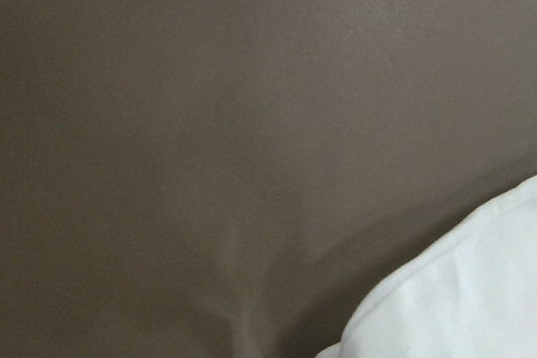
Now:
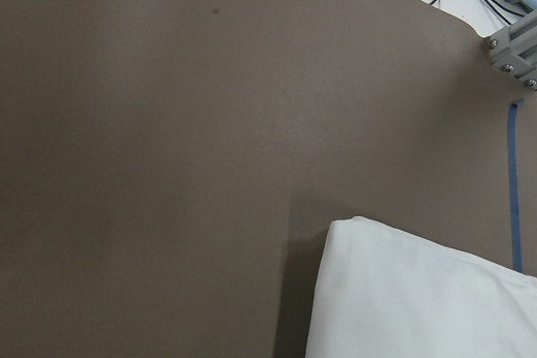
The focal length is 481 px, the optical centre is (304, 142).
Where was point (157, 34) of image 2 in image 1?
out of view
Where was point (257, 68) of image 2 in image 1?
out of view
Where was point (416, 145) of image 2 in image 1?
out of view
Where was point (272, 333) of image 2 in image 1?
out of view
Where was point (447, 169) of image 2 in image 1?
out of view
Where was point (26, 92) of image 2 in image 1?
out of view
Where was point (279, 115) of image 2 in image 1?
out of view
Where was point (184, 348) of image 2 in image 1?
out of view
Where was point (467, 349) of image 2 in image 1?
out of view
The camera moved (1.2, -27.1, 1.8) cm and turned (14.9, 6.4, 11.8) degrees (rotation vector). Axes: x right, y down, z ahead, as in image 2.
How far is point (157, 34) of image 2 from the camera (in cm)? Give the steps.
Same point in image 1: out of view, so can't triangulate
Depth ≈ 28.4 cm
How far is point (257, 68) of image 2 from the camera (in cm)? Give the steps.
Same point in image 1: out of view, so can't triangulate
Depth ≈ 31.2 cm
